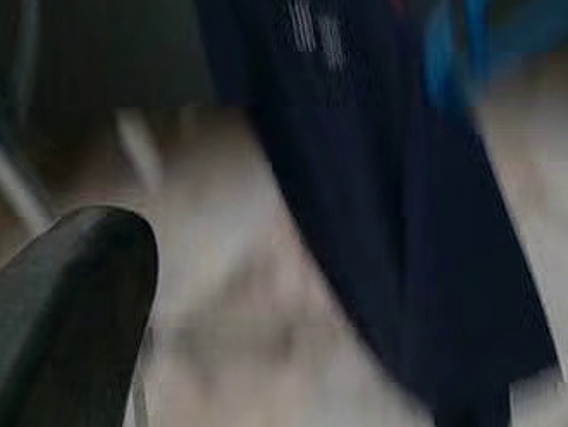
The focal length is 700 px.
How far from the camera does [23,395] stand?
0.212 feet

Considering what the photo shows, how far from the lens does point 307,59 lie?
44.6 cm

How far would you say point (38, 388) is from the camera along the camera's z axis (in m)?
0.066

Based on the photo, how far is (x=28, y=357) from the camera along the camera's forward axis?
2.68 inches

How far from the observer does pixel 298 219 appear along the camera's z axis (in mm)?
577

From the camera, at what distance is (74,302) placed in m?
0.074

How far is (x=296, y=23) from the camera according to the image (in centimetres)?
43.6

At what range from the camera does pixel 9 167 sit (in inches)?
25.86
